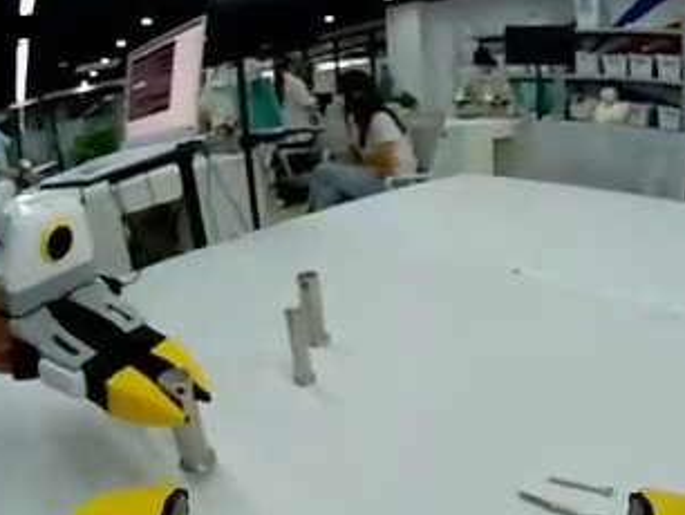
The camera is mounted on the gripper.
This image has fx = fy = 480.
### I need to know which of the spot at pixel (605, 175) and the spot at pixel (285, 200) is farther from the camera.
spot at pixel (285, 200)

### How far away from the viewer does the spot at pixel (104, 457) sit in inches? Just the number.
11.3

### Which one is farther, camera-wise: the spot at pixel (538, 195) or the spot at pixel (665, 392)?
spot at pixel (538, 195)

### Along the viewing direction, how far away is the spot at pixel (413, 41) in inches? Just the number.
242.8

### Compute the depth of the spot at pixel (428, 10) in camera coordinates. Measure in inches. Just the number.
239.8

### How distant is the spot at pixel (538, 195) from the spot at pixel (665, 392) in inches? Just the number.
29.0

